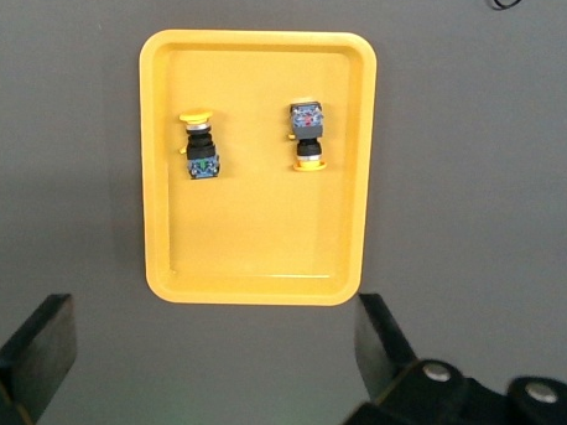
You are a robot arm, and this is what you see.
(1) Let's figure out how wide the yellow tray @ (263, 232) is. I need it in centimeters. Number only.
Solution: 26.4
